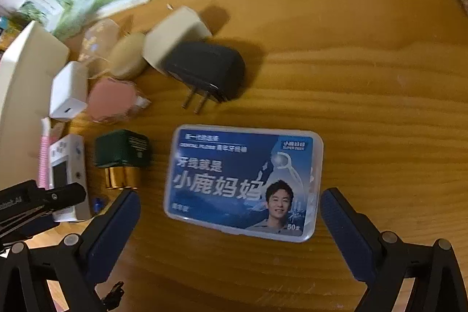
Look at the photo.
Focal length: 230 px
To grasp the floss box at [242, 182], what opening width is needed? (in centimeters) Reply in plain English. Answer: The width of the floss box at [242, 182] is 5.8 centimeters.
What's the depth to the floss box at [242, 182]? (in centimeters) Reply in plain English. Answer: The z-distance from the camera to the floss box at [242, 182] is 11.6 centimeters.
